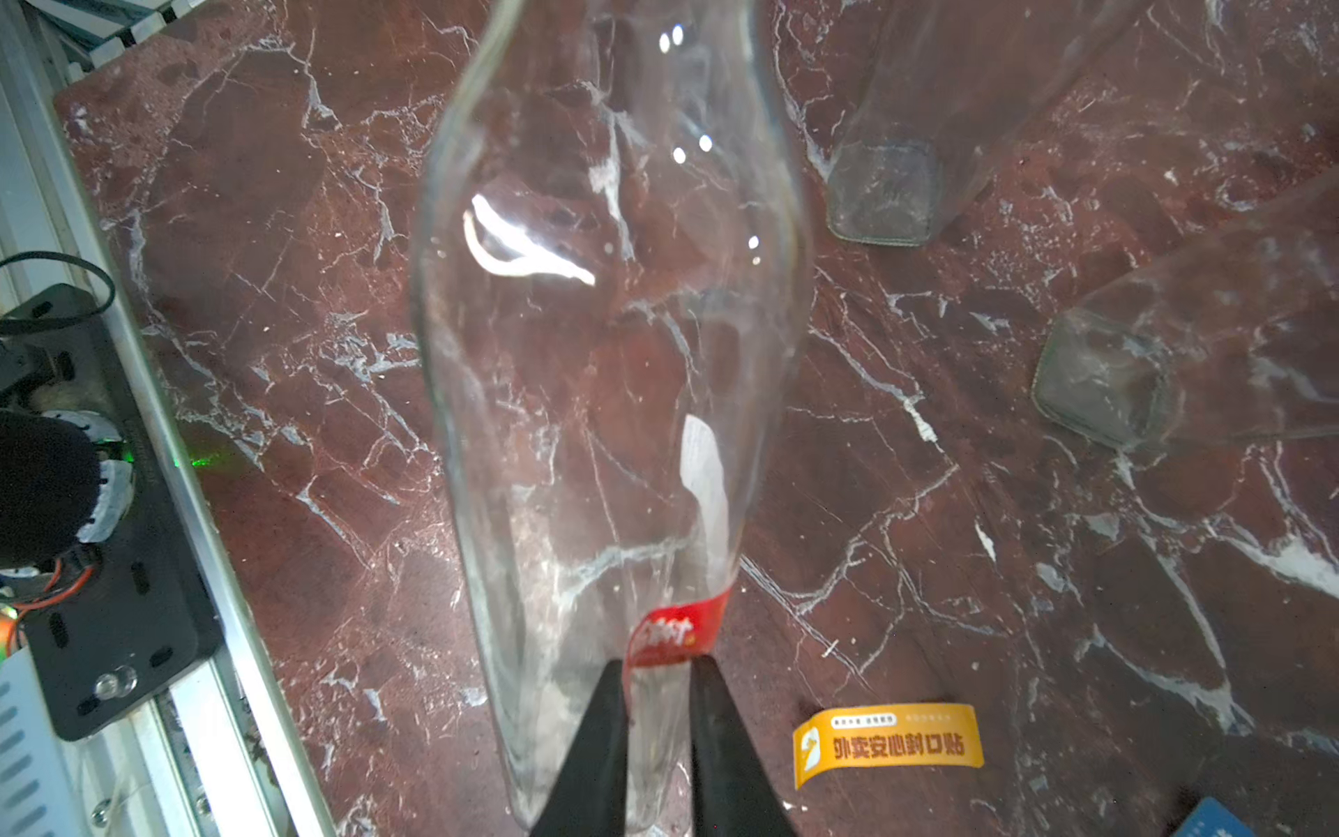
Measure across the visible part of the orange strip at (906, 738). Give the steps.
Physical size ~ 7.4 cm
Opposite edges: (793, 751), (978, 730)
Apparent size = sqrt((978 - 793)**2 + (751 - 730)**2) = 186 px
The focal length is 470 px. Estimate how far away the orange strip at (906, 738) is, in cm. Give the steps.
Depth = focal length * physical size / apparent size = 470 * 7.4 / 186 = 18.7 cm
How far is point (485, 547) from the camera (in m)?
0.214
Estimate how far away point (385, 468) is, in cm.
22.7
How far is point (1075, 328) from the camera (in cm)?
21.6
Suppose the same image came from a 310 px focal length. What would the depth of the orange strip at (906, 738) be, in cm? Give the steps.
Depth = focal length * physical size / apparent size = 310 * 7.4 / 186 = 12.3 cm
